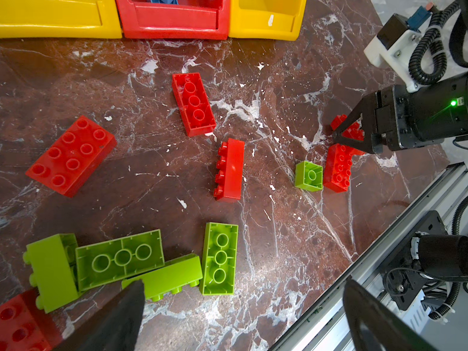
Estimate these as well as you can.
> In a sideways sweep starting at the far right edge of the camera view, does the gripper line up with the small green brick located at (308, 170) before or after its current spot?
before
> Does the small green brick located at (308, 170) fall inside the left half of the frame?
no
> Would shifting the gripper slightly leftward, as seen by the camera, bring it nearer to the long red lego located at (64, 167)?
yes
